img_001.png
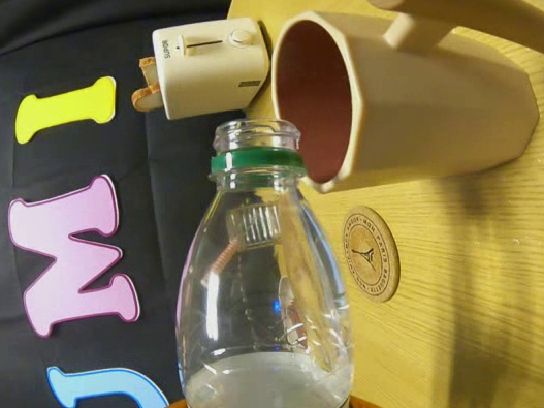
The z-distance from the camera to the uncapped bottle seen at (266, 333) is 90 mm.
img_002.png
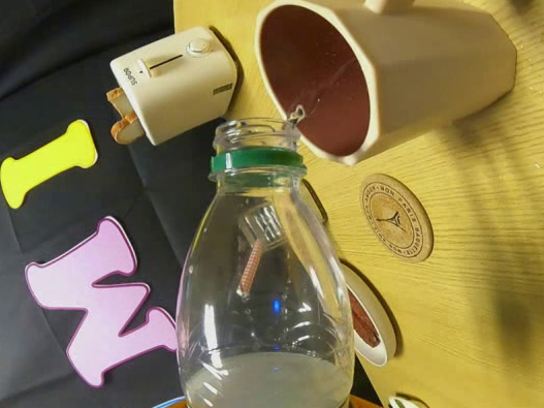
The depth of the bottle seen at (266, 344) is 91 mm.
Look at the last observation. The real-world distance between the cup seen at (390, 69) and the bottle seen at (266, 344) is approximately 108 mm.
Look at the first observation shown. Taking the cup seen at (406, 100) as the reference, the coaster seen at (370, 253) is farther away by 214 mm.
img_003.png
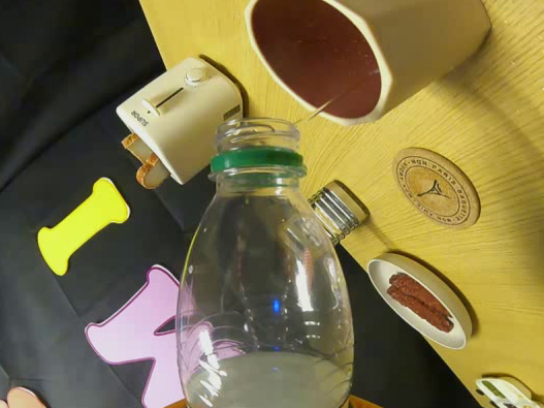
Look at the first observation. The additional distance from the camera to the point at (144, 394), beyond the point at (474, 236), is 404 mm.
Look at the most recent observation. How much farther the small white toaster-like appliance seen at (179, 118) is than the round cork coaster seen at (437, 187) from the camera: 137 mm.
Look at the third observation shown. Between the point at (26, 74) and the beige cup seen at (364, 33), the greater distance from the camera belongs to the point at (26, 74).
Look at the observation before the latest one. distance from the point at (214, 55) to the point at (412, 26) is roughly 379 mm
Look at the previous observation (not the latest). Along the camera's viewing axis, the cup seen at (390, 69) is 100 mm out.
